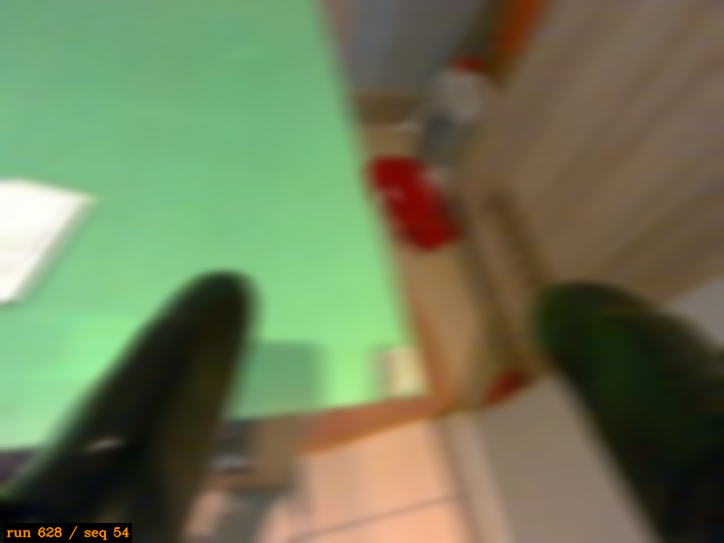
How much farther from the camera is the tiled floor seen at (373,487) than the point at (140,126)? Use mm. by 427 millimetres
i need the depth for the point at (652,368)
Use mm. Depth: 69 millimetres.
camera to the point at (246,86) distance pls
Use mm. I'd say 378 millimetres.
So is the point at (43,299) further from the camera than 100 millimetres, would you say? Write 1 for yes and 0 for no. 1
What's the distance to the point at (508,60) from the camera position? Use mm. Approximately 898 millimetres.
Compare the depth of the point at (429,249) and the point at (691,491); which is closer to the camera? the point at (691,491)
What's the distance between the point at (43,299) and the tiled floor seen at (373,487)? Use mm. I'd say 646 millimetres.
